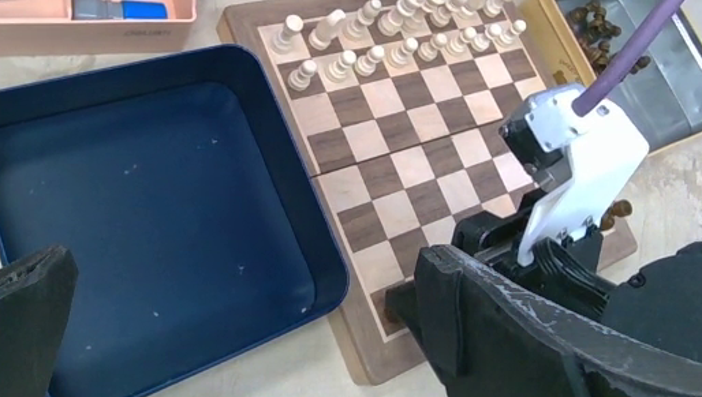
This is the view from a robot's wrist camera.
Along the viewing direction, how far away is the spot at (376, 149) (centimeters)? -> About 44.1 centimeters
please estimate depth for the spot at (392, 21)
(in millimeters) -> About 467 millimeters
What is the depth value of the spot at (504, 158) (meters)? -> About 0.496 meters
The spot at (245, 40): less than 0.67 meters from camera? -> Yes
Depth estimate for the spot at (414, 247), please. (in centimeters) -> About 43.3 centimeters
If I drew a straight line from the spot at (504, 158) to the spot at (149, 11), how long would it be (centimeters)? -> About 30.1 centimeters
